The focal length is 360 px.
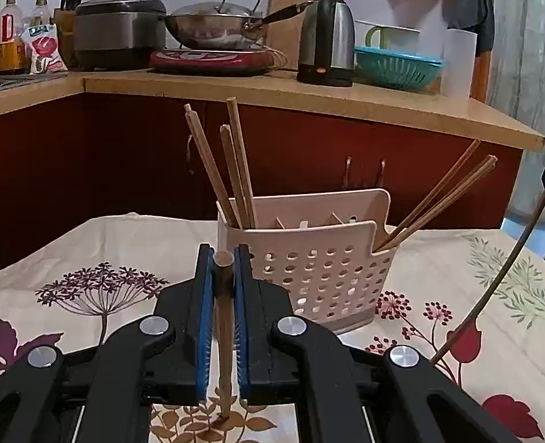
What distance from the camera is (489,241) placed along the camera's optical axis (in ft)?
1.95

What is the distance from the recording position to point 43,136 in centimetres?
70.0

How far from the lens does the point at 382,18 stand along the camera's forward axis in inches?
41.63

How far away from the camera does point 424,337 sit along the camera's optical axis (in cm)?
38.5

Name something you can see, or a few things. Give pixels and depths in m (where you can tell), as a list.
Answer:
- L-shaped counter (341, 95): 0.710 m
- pale perforated utensil basket (317, 276): 0.331 m
- wooden chopstick (224, 351)
- floral tablecloth (3, 316): 0.319 m

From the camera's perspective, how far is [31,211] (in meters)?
0.71

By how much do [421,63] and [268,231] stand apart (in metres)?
0.81

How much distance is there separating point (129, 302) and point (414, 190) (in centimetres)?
61.6

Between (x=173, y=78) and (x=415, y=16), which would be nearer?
(x=173, y=78)

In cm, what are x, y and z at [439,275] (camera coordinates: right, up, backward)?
(25.0, -8.7, -49.6)

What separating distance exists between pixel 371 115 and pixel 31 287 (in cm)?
65.9

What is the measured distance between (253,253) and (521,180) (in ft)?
5.43

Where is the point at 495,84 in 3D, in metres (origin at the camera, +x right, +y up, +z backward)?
(0.996, 0.540, -1.269)

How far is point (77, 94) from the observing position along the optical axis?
77.2 cm

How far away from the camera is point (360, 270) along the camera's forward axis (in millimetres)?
351

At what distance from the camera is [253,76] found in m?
0.91

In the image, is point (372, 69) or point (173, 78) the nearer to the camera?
point (173, 78)

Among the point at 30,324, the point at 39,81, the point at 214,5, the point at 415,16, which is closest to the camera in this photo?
the point at 30,324
